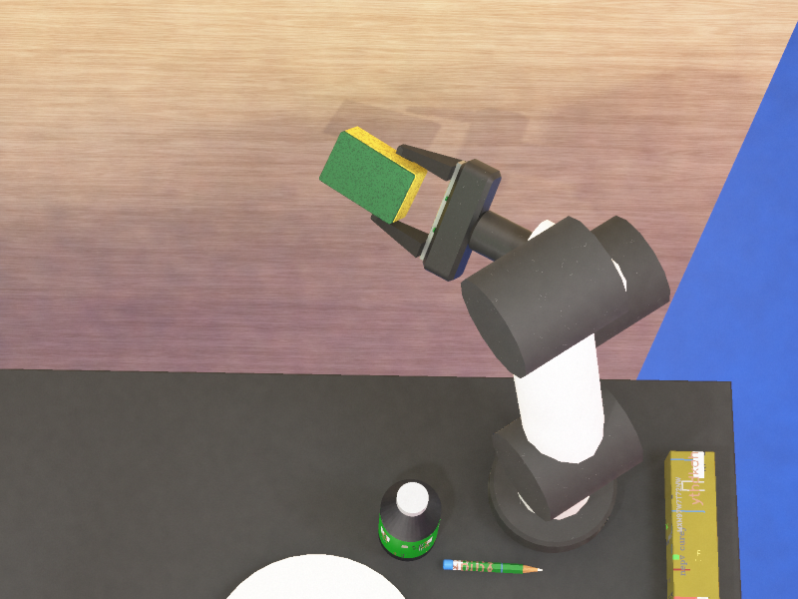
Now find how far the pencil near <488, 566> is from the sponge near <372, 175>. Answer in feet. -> 1.3 ft
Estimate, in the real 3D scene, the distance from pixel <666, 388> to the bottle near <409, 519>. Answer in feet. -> 1.1 ft
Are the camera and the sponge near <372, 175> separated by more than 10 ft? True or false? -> False
